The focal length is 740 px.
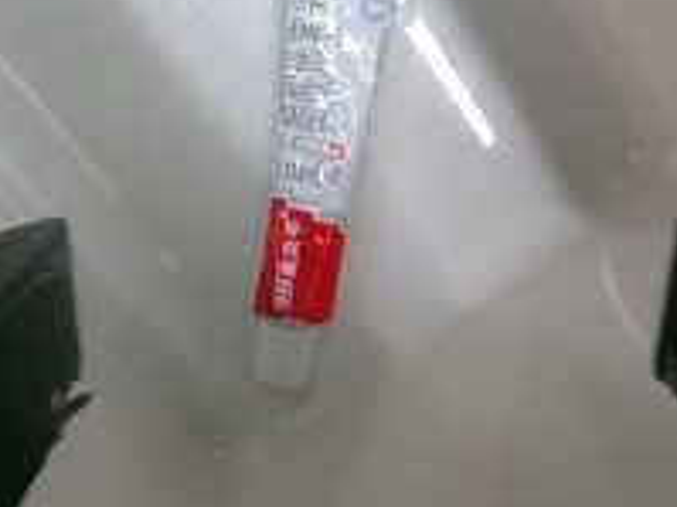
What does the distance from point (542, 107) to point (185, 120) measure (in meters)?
0.092

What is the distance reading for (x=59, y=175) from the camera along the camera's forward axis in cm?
18.5

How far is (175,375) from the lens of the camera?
202 millimetres

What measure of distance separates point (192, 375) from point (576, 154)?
118mm

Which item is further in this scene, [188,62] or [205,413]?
[205,413]

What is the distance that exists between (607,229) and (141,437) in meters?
0.136

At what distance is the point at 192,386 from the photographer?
0.666ft

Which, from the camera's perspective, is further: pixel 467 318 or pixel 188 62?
pixel 467 318

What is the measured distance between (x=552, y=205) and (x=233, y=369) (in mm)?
96

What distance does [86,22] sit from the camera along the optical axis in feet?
0.579

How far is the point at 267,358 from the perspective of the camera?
20.1 cm

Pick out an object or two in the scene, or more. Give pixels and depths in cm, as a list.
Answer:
- red-and-white tube (328, 96): 18.4 cm

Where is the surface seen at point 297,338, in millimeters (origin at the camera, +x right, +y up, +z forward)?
(-11, -23, 199)

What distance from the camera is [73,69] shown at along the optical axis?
17.9 cm

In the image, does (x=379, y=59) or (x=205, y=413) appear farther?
(x=205, y=413)

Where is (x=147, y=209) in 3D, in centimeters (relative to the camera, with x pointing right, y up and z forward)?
(-4.9, 1.2, 18.9)

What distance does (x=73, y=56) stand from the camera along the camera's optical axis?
17.8 centimetres

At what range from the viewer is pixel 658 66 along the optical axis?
185mm
